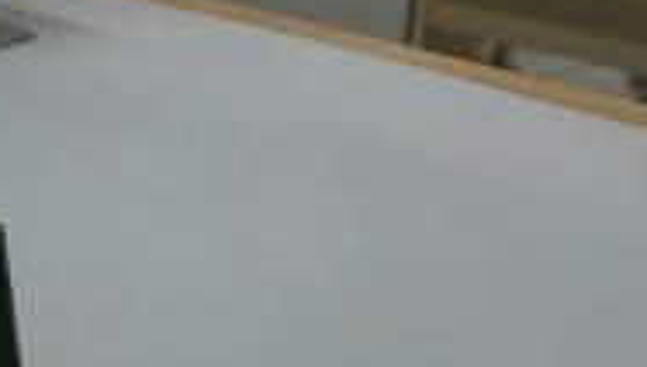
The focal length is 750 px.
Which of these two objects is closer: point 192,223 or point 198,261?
point 198,261

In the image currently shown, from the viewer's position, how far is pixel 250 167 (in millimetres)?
342

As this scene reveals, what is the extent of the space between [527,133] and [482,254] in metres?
0.125

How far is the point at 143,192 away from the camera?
316 mm

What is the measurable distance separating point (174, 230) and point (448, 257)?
0.106m

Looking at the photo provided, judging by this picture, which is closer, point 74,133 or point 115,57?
point 74,133

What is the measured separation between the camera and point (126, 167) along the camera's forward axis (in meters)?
0.334

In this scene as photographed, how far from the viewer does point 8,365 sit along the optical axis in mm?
84

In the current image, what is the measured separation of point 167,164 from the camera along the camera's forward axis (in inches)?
13.33

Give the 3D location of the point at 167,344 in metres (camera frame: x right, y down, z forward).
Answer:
(-0.049, 0.051, 0.234)

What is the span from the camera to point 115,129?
14.41 inches

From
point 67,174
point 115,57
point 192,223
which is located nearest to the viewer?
point 192,223

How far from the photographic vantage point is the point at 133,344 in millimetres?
233

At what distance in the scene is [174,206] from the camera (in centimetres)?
30.7

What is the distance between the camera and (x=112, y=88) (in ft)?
1.353

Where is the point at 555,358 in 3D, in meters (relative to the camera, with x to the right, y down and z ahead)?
(0.074, 0.056, 0.241)

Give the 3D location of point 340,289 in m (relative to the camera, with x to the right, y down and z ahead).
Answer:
(0.006, 0.038, 0.266)

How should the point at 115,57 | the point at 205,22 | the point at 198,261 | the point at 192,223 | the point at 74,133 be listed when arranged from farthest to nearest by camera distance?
the point at 205,22 > the point at 115,57 > the point at 74,133 > the point at 192,223 > the point at 198,261

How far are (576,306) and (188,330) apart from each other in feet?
0.444

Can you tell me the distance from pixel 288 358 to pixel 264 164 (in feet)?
0.425

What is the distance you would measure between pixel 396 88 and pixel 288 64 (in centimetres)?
7.0

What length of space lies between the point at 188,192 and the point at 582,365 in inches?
6.67

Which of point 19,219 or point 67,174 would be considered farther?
point 67,174
